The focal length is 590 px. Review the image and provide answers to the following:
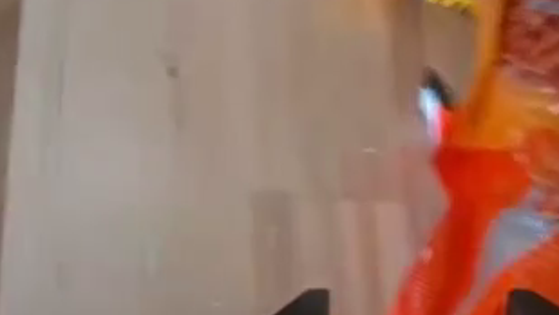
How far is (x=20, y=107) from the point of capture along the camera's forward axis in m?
0.126

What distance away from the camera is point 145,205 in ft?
0.413

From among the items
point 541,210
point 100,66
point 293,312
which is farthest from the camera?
point 100,66

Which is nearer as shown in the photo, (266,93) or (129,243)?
(129,243)

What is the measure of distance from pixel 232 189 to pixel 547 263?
0.225 ft

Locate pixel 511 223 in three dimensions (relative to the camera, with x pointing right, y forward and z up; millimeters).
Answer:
(47, 113, -13)

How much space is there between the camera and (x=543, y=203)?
0.115m

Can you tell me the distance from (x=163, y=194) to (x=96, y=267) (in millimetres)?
20

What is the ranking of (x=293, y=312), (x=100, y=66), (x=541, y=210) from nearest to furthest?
1. (x=293, y=312)
2. (x=541, y=210)
3. (x=100, y=66)

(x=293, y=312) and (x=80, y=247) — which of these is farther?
(x=80, y=247)

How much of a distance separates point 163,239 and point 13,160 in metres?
0.032

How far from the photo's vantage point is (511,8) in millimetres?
144

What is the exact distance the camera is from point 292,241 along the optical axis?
132mm

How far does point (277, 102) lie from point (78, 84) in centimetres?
4.3

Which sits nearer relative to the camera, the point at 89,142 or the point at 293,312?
the point at 293,312

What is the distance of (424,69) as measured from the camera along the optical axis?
0.529 feet

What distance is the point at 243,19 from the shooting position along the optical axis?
0.150m

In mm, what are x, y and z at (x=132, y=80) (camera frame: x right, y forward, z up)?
(-31, 135, 16)

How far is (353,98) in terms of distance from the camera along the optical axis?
0.494 feet

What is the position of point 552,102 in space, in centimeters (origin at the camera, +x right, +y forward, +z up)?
(6.3, 12.9, 1.3)

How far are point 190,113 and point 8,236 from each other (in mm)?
44

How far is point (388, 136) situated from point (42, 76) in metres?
0.079

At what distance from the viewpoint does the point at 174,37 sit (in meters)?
0.142
